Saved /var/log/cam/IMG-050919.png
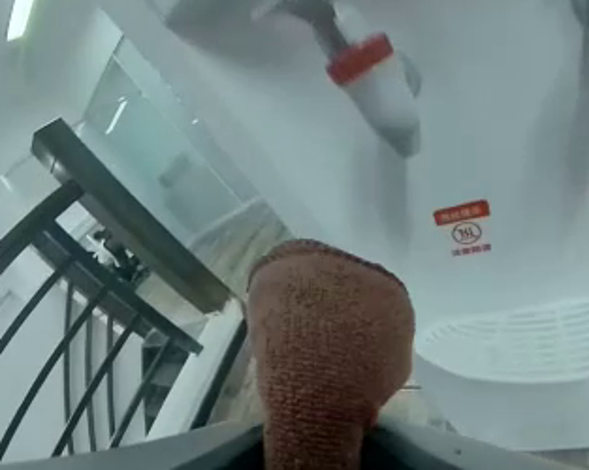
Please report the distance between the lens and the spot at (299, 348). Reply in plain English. 7.7 cm or so.
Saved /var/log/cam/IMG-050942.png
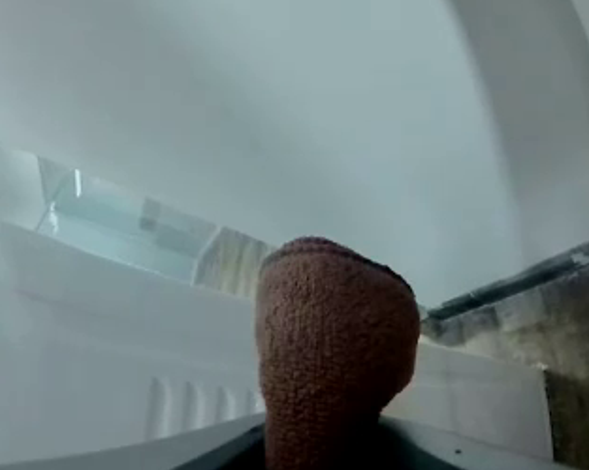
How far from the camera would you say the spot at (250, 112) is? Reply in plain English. Approximately 26.9 cm.
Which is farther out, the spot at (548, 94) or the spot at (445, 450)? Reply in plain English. The spot at (548, 94), I'd say.
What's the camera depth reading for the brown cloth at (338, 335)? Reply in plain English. Maybe 8.1 cm.
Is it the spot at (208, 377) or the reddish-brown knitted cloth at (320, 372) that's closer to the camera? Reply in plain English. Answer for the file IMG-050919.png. Pretty sure it's the reddish-brown knitted cloth at (320, 372).
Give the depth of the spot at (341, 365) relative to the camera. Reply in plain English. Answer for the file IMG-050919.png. Estimated at 7.5 cm.
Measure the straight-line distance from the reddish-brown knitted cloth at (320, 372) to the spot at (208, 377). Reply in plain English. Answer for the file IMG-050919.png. Best guess: 115.8 cm.
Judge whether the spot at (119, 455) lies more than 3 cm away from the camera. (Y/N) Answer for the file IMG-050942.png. Y
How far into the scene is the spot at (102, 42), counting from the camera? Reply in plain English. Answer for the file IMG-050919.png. Approximately 255.1 cm.
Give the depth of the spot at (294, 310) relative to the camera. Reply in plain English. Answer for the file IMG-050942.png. The depth is 8.6 cm.
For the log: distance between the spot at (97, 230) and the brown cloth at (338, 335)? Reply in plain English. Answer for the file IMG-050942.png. I get 446.5 cm.
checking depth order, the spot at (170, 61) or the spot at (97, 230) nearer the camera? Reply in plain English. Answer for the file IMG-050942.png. The spot at (170, 61) is closer to the camera.
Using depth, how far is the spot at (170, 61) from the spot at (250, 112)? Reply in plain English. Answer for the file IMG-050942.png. Just about 8.6 cm.
